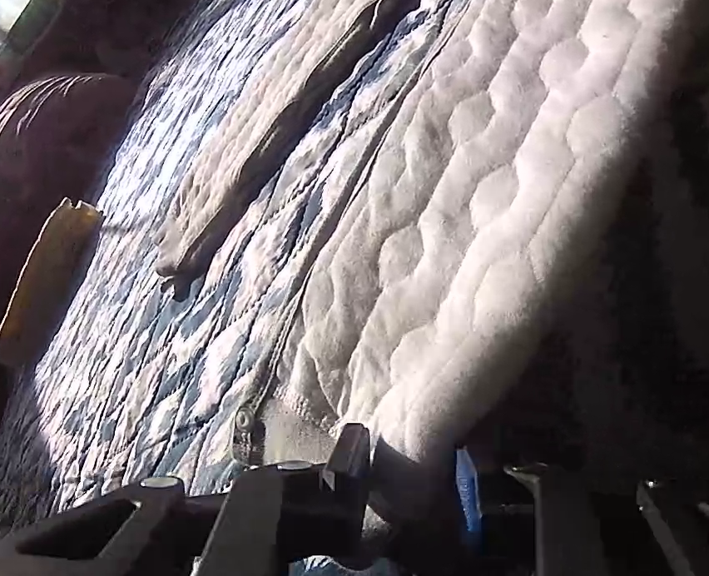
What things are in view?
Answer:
A pale quilted garment, a blue-and-white patterned bedspread, a yellowish object at the left, and a dark gripper are in view.
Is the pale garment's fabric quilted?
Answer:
Yes, the pale garment has a quilted texture.
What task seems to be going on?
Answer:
The gripper seems to be handling a pale quilted garment, perhaps to fold or straighten it.
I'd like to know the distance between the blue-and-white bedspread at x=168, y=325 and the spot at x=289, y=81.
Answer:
16.6 centimetres.
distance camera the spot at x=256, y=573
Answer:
7.0 centimetres.
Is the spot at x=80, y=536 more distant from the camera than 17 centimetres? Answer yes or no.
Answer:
No.
